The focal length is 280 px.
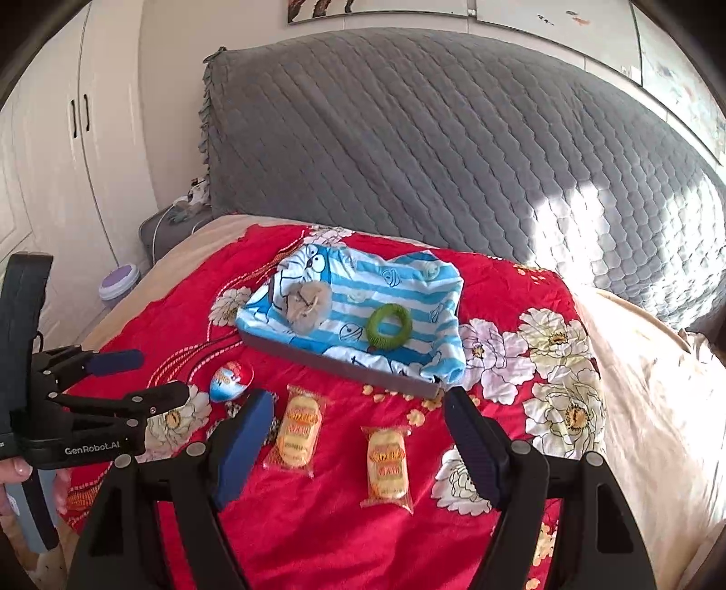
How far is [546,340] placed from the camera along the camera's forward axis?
0.383 m

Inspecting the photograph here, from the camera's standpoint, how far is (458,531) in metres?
0.212

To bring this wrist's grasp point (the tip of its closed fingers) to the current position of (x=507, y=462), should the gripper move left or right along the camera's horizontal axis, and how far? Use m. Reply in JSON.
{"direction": "right", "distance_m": 0.044}

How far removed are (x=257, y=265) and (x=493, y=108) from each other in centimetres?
65.0

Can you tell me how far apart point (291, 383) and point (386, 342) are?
14.3cm

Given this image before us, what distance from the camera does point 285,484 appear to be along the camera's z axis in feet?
0.830

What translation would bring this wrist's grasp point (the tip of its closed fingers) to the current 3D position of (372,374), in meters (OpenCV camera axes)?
(0.012, 0.038, 0.213)

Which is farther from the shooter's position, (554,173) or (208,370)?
(554,173)

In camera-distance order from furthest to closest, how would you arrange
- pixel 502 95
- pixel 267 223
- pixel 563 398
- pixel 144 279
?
pixel 267 223 > pixel 144 279 > pixel 502 95 > pixel 563 398

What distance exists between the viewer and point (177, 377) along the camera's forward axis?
34.5 centimetres

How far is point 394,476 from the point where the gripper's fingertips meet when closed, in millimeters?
170

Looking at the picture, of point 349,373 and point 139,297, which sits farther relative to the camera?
point 139,297

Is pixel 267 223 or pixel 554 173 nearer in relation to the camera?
pixel 554 173

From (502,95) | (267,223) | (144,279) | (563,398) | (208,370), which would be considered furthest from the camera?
(267,223)

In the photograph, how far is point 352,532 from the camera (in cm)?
21.3

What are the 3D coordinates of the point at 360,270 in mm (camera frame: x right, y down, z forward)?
(-4, -80, 508)

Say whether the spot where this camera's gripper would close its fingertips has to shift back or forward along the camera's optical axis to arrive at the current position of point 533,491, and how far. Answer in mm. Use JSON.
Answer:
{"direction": "back", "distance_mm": 75}

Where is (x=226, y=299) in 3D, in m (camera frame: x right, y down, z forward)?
(-0.250, -0.027, 0.471)

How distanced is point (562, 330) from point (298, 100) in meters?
0.774

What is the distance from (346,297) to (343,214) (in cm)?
31.6

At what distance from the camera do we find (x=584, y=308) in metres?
0.484

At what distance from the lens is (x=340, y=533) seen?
0.212 metres

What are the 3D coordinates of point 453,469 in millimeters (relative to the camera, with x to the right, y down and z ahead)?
(100, 169, 259)

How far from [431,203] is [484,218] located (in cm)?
14.1

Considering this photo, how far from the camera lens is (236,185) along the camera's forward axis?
707 mm

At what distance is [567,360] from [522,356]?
8.5 centimetres

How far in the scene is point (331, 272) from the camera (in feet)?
1.699
